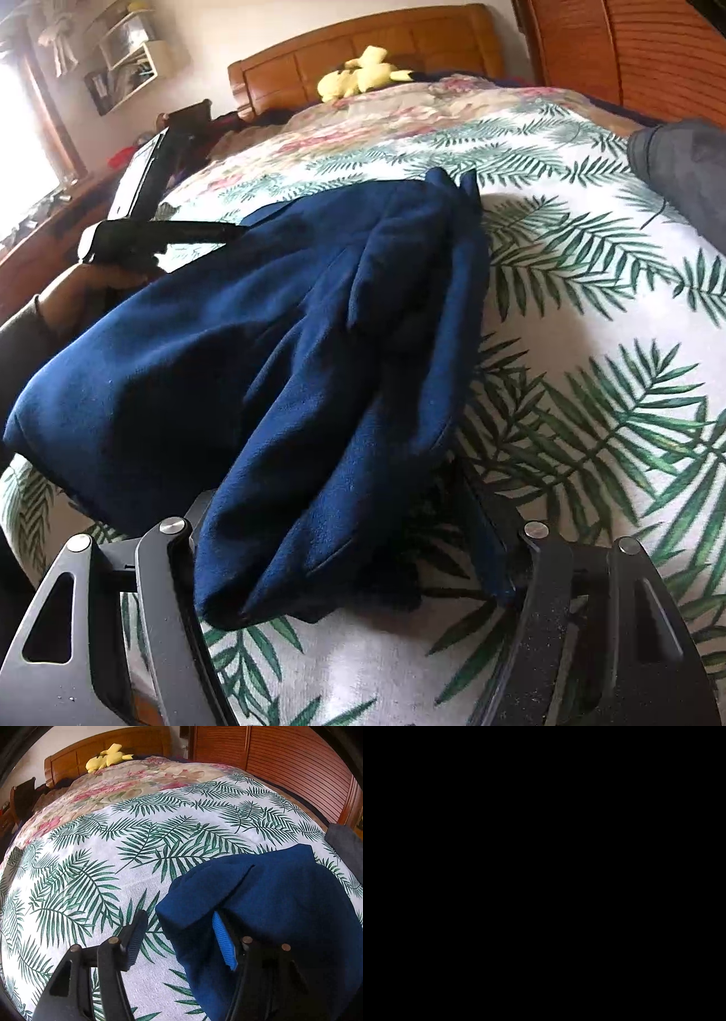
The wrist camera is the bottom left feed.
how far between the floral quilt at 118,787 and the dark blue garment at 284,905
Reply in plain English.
Roughly 66.2 cm in a straight line.

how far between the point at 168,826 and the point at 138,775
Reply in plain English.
Roughly 65.5 cm in a straight line.

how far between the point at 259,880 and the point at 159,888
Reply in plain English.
Roughly 10.4 cm in a straight line.

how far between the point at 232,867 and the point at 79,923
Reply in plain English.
Roughly 17.5 cm in a straight line.

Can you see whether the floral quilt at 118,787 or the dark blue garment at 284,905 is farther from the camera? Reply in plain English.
The floral quilt is farther.

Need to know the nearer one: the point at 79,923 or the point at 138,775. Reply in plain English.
The nearer one is the point at 79,923.

